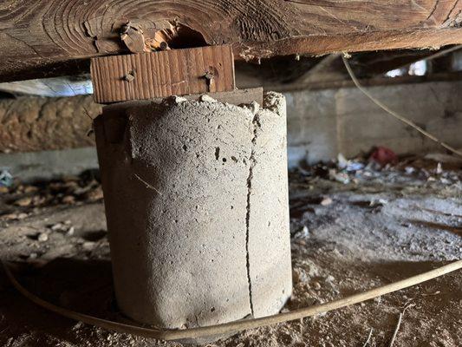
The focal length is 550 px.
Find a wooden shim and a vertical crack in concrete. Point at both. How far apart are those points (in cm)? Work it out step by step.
Wooden shim: pixel (218, 97), depth ≈ 55.1 cm
Vertical crack in concrete: pixel (247, 215), depth ≈ 58.4 cm
Offset in the image plane ≈ 12.4 cm
Depth offset = 58.4 - 55.1 = 3.3 cm
Distance = √(offset in the image plane² + depth offset²) = √(12.4² + 3.3²) = 12.8 cm
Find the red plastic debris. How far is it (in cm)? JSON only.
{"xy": [383, 156], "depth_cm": 158.8}
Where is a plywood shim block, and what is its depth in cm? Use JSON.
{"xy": [162, 73], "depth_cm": 53.3}
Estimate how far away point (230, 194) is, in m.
0.570
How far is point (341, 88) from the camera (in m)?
1.607
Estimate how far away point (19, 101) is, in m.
1.338
